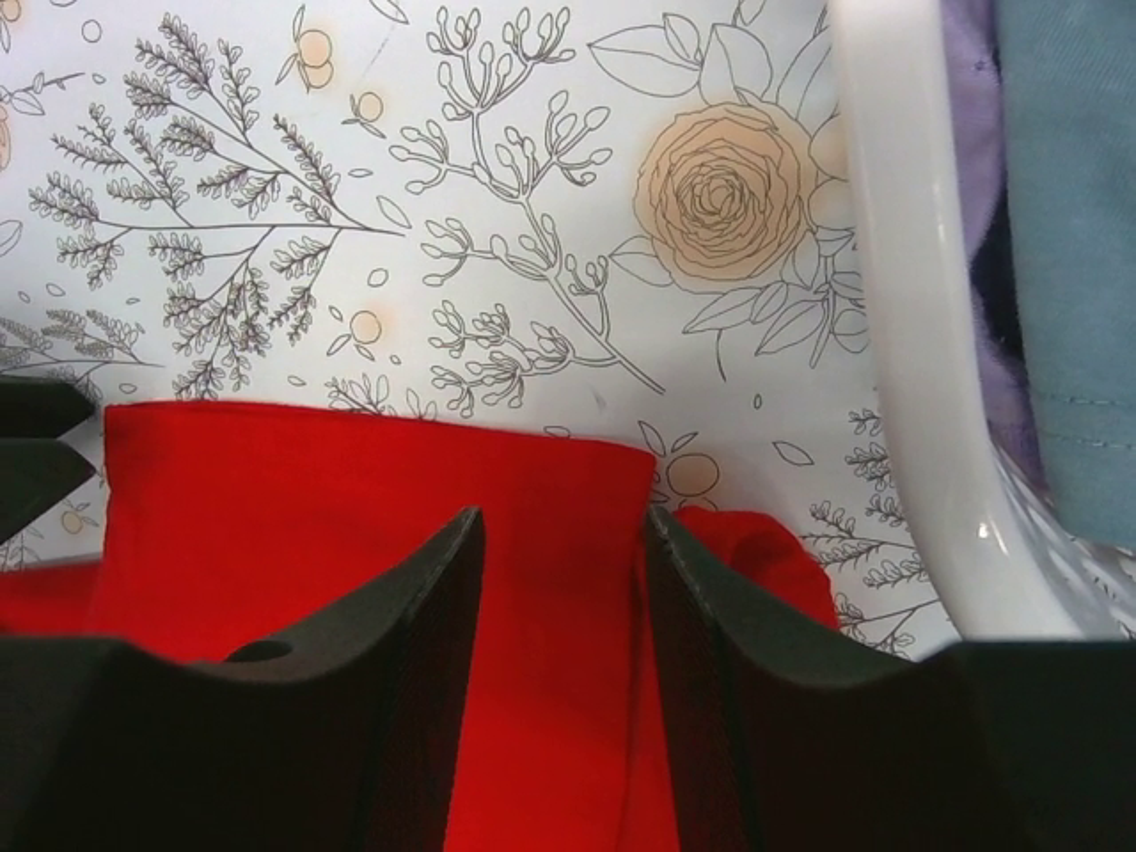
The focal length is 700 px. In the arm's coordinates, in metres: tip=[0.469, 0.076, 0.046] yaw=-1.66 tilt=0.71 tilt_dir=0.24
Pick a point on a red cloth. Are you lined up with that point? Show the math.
Red cloth: at (254, 513)
Spot straight below the gripper: (591, 490)
Error right in the picture ≈ -0.098 m
Error up in the picture ≈ -0.013 m
Picture right, in the arm's axes = (cos(yaw), sin(yaw)) = (cos(-1.66), sin(-1.66)) = (-0.089, -0.996)
Picture up, in the arm's axes = (-sin(yaw), cos(yaw)) = (0.996, -0.089)
Move = error right · picture right + error up · picture up = -0.098 · (-0.089, -0.996) + (-0.013) · (0.996, -0.089) = (-0.004, 0.099) m
New position = tip + move = (0.469, 0.076) + (-0.004, 0.099) = (0.465, 0.175) m
Distance to move = √((-0.004)² + 0.099²) = 0.099 m
Lined up (within 0.02 m)? 0.099 ≥ 0.02, so no
